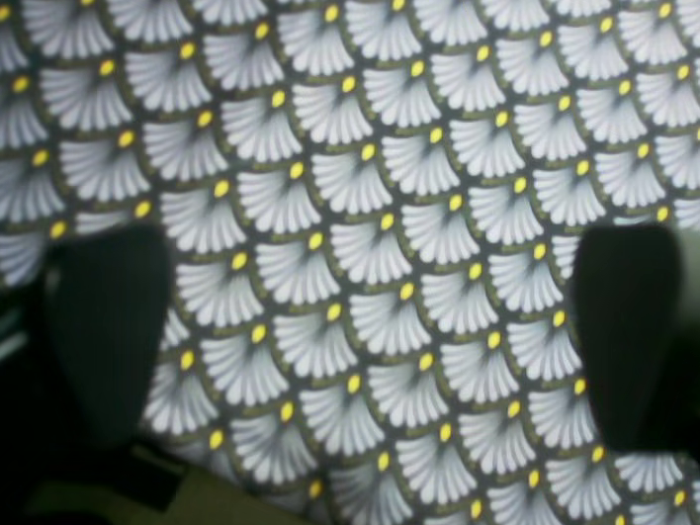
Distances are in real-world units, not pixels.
Pixel [159, 446] and pixel [583, 409] sit about 16cm from each other.
Measured point to point, pixel [456, 280] and pixel [65, 91] are 16cm apart.
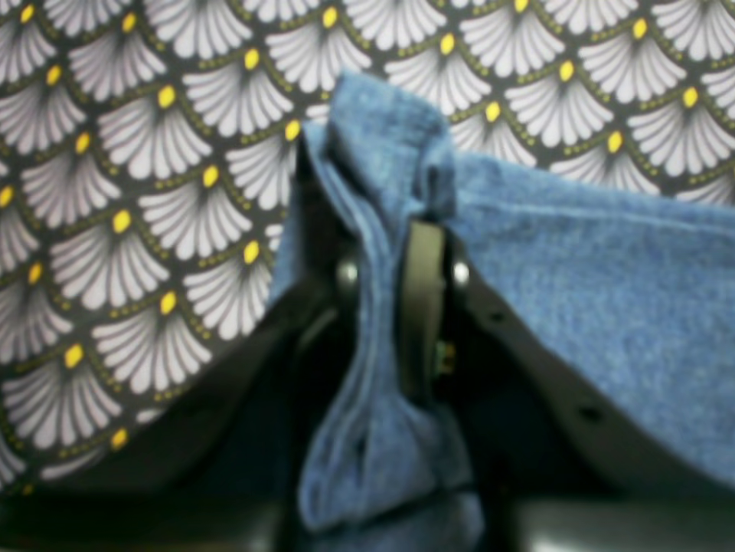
Pixel [724, 270] and pixel [653, 309] sit about 2cm from each other.
Measured point to point, pixel [622, 342] and pixel [641, 317] are 1cm apart.
